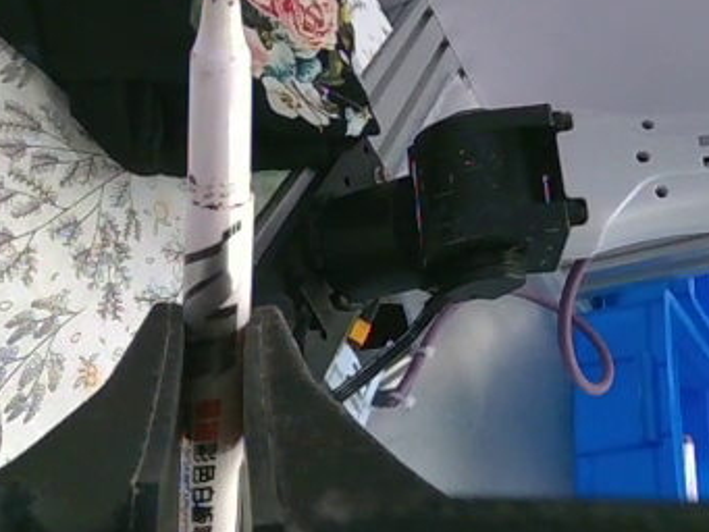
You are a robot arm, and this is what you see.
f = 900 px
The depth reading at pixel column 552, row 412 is 765 mm.
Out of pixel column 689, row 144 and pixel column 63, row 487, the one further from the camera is pixel column 689, row 144.
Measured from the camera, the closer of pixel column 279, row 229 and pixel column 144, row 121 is pixel column 144, row 121.
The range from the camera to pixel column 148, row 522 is 63 mm.
